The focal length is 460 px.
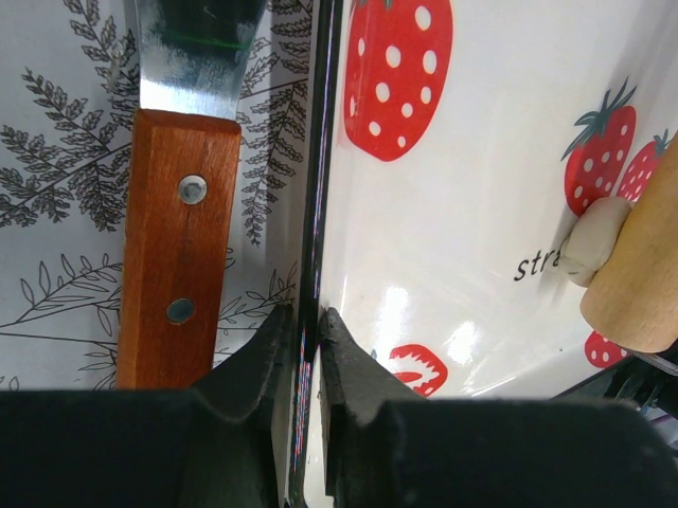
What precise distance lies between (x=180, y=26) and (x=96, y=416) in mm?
87

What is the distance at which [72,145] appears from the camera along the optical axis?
0.09 metres

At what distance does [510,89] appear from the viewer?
156 millimetres

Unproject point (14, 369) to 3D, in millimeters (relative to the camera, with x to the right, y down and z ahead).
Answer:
(-81, 29, 107)

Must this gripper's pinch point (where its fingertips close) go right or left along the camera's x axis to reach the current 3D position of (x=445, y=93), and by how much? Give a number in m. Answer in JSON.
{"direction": "right", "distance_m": 0.044}

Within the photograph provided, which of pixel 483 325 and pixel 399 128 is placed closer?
pixel 399 128

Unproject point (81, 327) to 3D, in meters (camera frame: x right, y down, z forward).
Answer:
(-0.066, 0.019, 0.112)

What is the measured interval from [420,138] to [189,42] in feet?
0.25

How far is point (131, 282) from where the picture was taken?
0.10 m

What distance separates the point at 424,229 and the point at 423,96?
4.7 cm

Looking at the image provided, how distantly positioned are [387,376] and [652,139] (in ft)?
0.69

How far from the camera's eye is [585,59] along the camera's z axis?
17.1 centimetres

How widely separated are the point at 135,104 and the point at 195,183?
0.02 m

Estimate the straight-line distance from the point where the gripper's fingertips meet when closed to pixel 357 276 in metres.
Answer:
0.02

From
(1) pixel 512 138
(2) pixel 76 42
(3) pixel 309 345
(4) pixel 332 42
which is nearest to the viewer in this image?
(2) pixel 76 42

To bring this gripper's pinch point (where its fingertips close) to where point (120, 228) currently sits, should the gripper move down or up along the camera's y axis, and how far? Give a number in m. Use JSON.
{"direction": "up", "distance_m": 0.027}

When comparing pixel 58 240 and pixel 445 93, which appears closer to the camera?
pixel 58 240

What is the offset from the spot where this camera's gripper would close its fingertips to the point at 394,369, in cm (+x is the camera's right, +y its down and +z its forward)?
(3.5, 2.9, 4.7)

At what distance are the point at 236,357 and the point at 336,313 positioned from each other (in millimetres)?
44

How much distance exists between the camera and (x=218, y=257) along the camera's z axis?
10.8cm

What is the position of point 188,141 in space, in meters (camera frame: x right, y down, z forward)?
(-0.032, -0.023, 0.093)

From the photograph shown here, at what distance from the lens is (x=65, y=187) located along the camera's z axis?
96 millimetres

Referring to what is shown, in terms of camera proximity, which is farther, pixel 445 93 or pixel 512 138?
pixel 512 138

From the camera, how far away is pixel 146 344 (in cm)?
10.8

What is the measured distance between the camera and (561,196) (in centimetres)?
20.5

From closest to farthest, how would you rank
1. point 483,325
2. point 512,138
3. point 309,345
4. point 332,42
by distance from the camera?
1. point 332,42
2. point 309,345
3. point 512,138
4. point 483,325

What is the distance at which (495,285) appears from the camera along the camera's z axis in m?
0.21
